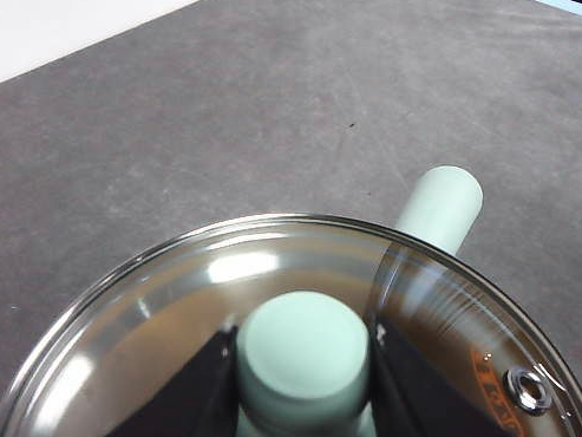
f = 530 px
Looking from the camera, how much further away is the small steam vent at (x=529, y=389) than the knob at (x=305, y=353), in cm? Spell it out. Four centimetres.
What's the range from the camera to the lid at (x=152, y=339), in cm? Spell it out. Seventeen centimetres.
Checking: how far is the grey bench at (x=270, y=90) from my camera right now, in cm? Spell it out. Fifty-two centimetres.
